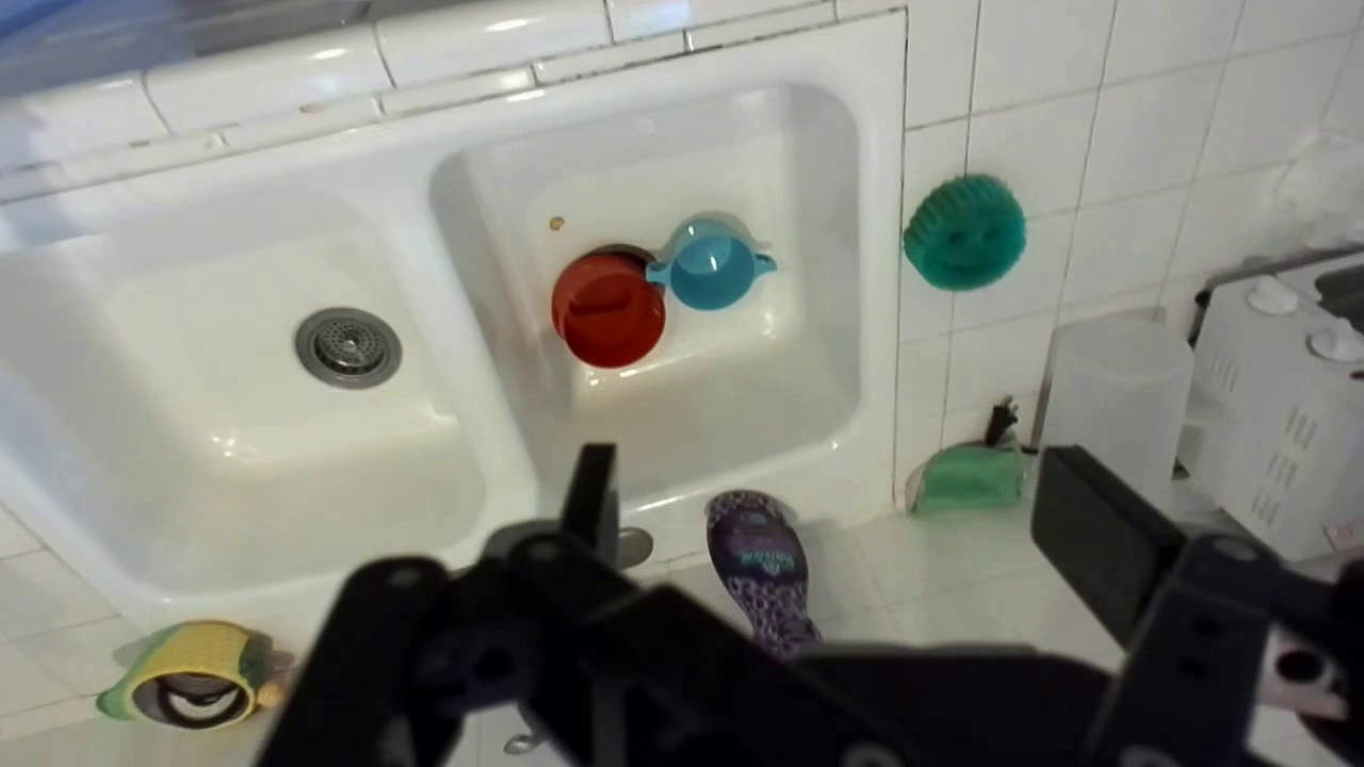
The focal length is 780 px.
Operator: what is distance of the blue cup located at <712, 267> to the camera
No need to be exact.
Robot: The depth is 87 cm.
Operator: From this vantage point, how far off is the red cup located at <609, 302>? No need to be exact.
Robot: 91 cm or so.
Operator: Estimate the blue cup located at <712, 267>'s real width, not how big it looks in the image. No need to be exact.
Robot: About 10 cm, judging by the image.
